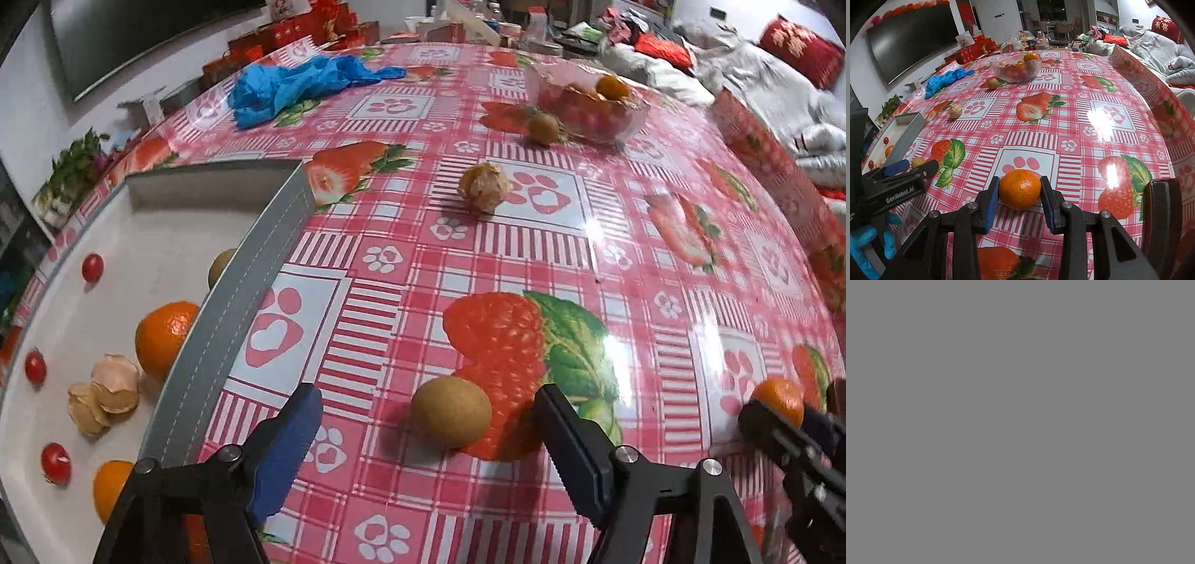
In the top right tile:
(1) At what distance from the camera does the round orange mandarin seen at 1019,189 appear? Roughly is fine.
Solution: Close to 4 inches.
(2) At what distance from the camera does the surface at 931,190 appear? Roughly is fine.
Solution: Close to 6 inches.
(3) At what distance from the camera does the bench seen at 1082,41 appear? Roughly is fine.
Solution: Close to 57 inches.
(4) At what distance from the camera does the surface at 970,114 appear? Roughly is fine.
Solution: Close to 9 inches.
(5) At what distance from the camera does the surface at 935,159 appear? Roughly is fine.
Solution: Close to 7 inches.
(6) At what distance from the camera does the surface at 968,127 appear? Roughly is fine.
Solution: Close to 8 inches.
